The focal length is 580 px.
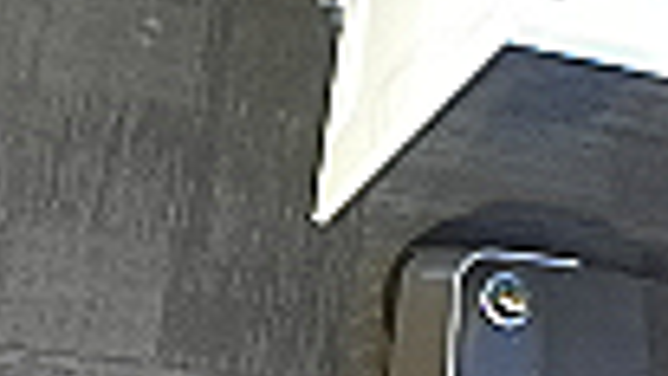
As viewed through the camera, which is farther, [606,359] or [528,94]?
[528,94]

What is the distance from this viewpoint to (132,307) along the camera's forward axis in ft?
2.56

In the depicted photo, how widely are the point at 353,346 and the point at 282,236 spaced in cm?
19.3

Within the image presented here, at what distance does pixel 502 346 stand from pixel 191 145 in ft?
1.71

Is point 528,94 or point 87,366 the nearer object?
point 87,366

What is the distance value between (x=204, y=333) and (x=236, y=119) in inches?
12.68

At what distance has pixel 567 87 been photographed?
105.0cm

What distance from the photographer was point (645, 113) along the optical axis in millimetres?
1067

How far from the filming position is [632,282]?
664 mm

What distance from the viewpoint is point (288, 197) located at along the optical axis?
87.7 cm

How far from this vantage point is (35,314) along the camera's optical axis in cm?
75.2

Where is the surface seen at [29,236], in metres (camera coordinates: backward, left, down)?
(-0.780, 0.417, 0.066)

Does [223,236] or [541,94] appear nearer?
[223,236]

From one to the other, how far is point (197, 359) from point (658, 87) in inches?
36.56

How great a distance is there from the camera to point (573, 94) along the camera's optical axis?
1.05 m

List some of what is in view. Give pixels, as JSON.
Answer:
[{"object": "wardrobe door", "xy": [431, 68]}]

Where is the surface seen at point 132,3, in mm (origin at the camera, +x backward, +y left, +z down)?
(-906, 307, -280)

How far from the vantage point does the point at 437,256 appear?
0.69 metres
